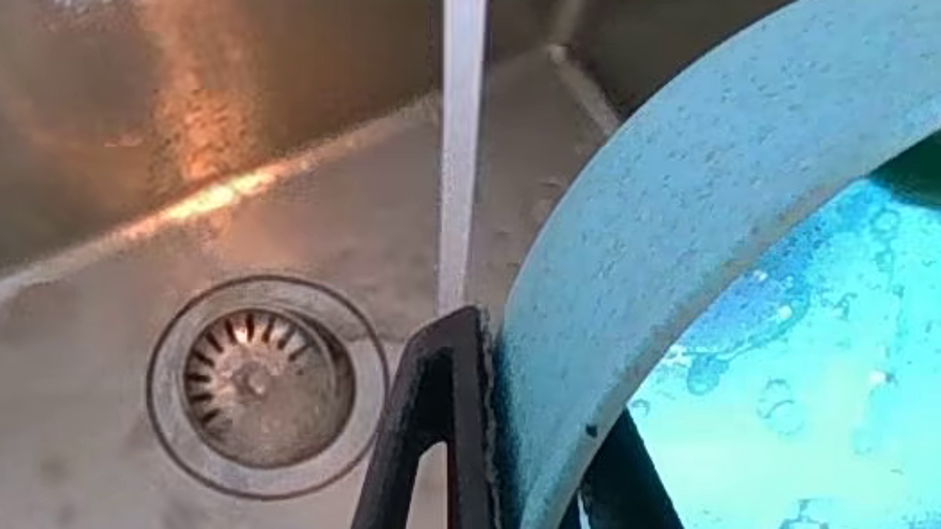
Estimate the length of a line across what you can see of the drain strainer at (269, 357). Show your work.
Physical size ≈ 11.4 cm
Edges: (246, 496), (283, 277)
Size in the image = √((283 - 246)² + (496 - 277)²) = 222 px
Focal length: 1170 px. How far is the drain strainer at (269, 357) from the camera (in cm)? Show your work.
Distance = focal length × physical size / size in the image = 1170 × 11.4 / 222 = 60.1 cm
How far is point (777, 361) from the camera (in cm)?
16.3
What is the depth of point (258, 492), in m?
0.571
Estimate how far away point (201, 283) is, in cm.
59.1
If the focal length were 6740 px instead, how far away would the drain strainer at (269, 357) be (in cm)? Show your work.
Distance = focal length × physical size / size in the image = 6740 × 11.4 / 222 = 346.1 cm
